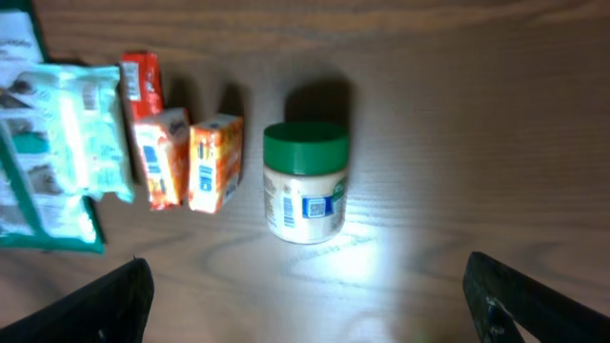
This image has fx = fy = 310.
gripper advance needed to reach the orange box at 216,134 (cm)	15
three-part fingertip move to the red packet at 140,62 (cm; use signs: + is right and down and forward)	(-14, -5, 21)
L/R offset from the gripper to the orange box at 216,134 (cm; use signs: + is right)	-7
